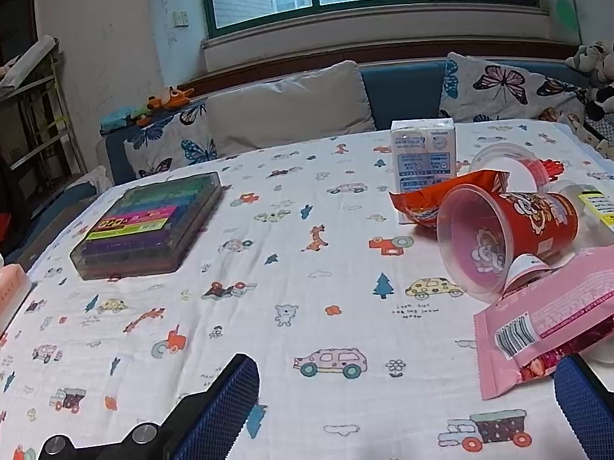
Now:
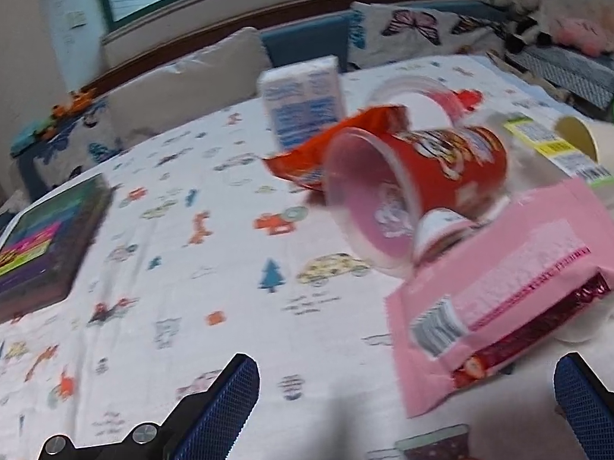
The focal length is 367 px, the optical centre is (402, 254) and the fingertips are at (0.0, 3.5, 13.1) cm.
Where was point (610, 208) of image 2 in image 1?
out of view
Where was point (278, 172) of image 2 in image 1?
[400, 207]
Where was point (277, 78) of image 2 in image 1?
[404, 129]
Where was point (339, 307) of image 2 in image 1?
[437, 316]
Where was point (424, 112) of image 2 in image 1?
[517, 176]
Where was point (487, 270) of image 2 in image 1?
[555, 298]
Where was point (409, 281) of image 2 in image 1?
[496, 303]
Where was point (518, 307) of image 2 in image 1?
[573, 324]
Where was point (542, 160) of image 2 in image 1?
[604, 227]
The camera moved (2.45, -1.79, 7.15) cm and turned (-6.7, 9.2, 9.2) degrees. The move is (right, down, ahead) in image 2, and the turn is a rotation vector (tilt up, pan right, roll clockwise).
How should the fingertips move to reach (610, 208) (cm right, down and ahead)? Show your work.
Match in image 1: out of view, so can't triangulate
Estimated depth ≈ 19.4 cm
Right of the camera ≈ 12.4 cm
Down from the camera ≈ -2.7 cm
Offset = (right, down, depth) − fingertips = (12.4, -2.7, 19.4) − (0.0, 3.5, 13.1) = (12.4, -6.2, 6.3) cm
Between the fingers? no
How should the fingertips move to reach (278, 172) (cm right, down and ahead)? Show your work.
Match in image 1: (400, 207)
Lens distortion: too large to triangulate
Estimated depth ≈ 25.1 cm
Right of the camera ≈ -9.0 cm
Down from the camera ≈ -5.9 cm
Offset = (right, down, depth) − fingertips = (-9.0, -5.9, 25.1) − (0.0, 3.5, 13.1) = (-9.0, -9.4, 12.0) cm
Between the fingers? no
